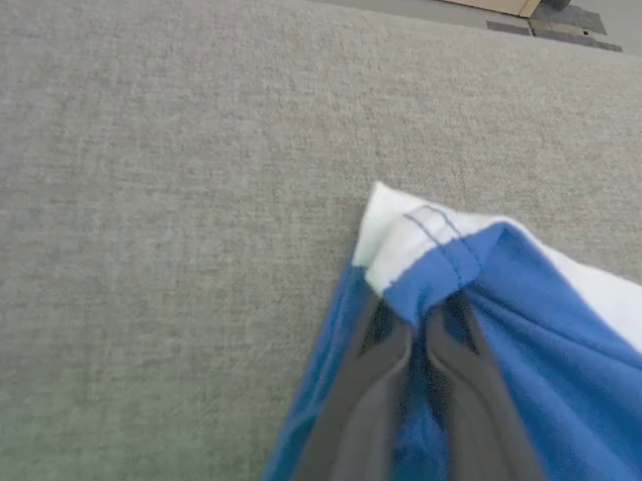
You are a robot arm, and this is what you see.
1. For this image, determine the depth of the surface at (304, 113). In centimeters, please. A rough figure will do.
13 centimeters
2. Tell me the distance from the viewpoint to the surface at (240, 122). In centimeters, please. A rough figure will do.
13 centimeters
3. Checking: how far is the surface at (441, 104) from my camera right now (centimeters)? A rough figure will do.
15 centimeters
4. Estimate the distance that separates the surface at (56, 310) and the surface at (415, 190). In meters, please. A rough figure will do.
0.08 meters
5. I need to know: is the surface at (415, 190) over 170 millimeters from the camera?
no
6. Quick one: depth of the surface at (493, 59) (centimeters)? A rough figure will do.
16 centimeters
